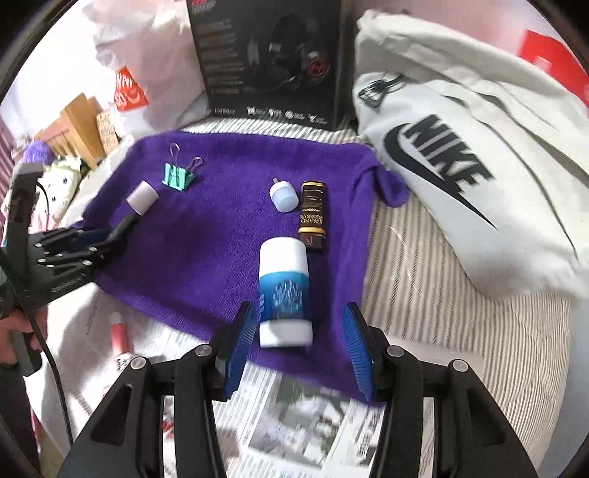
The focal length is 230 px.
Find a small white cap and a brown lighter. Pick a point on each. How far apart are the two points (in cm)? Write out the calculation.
Small white cap: at (283, 195), depth ≈ 20.2 cm
Brown lighter: at (311, 223), depth ≈ 19.9 cm
Gap in the image plane ≈ 3.7 cm
Depth gap = 20.2 - 19.9 = 0.3 cm
Total distance = sqrt(gap in the image plane^2 + depth gap^2) = sqrt(3.7^2 + 0.3^2) = 3.7 cm
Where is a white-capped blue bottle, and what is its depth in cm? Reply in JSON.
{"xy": [285, 312], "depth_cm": 13.9}
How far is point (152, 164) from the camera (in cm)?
25.9
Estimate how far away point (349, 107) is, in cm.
27.8
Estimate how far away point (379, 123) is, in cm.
21.7
